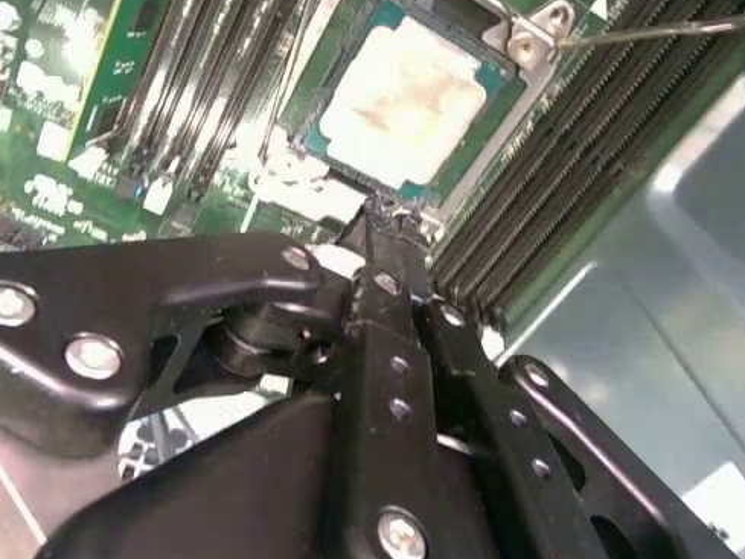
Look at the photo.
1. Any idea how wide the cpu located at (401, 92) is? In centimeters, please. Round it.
About 4 centimeters
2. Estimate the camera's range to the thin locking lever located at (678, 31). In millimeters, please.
About 140 millimeters
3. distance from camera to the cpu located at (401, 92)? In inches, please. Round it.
About 7 inches
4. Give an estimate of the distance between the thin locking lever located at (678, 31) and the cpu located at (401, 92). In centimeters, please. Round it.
About 8 centimeters
